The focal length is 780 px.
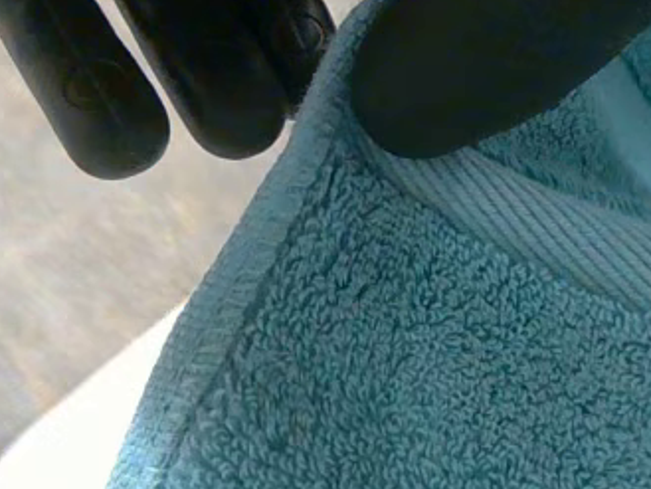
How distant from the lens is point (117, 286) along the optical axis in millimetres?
653

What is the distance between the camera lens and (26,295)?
63.4 cm

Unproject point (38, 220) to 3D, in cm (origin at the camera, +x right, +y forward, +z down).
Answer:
(-22.8, 61.7, -2.0)

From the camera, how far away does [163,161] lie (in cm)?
63.1

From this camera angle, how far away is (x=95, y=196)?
0.624 metres

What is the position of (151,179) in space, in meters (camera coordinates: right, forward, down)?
(-0.142, 0.632, -0.054)

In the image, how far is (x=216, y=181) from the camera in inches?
25.51

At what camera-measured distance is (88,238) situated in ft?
2.077

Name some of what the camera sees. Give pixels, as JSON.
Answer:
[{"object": "towel", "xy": [519, 438]}]

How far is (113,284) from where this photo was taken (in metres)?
0.651

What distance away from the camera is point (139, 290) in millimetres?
659
